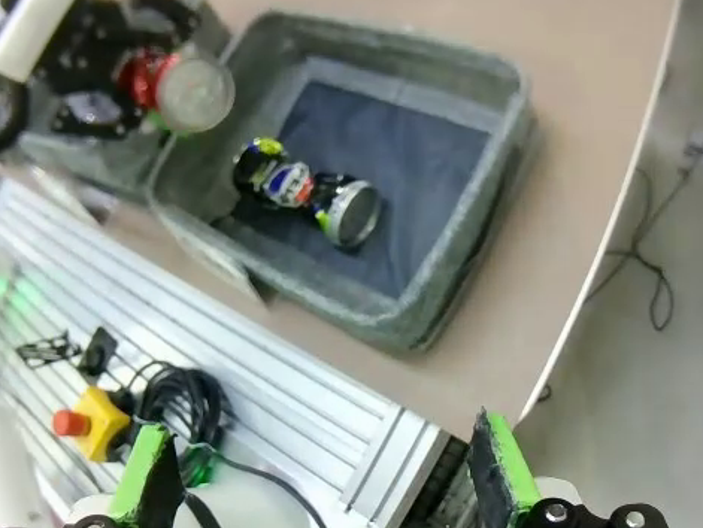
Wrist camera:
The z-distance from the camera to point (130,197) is 58 cm.
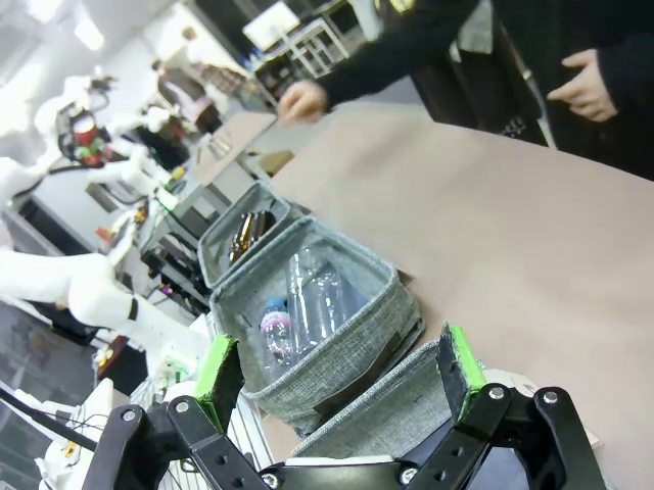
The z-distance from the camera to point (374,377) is 41 cm.
